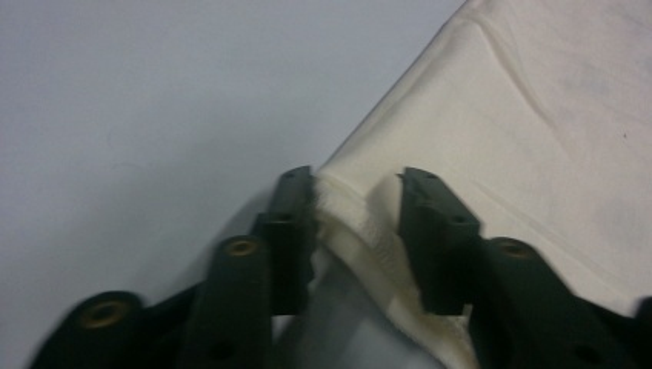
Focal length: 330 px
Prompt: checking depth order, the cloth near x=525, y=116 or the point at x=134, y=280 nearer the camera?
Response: the point at x=134, y=280

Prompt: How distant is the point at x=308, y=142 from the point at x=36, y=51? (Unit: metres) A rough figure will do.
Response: approximately 0.10 metres

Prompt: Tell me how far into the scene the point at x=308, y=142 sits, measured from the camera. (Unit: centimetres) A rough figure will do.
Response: approximately 12 centimetres

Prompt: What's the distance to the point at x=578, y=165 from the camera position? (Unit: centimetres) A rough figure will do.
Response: approximately 14 centimetres

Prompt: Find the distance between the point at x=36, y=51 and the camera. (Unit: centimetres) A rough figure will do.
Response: approximately 12 centimetres

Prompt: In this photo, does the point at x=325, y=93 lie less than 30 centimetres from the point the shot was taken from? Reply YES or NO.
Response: YES

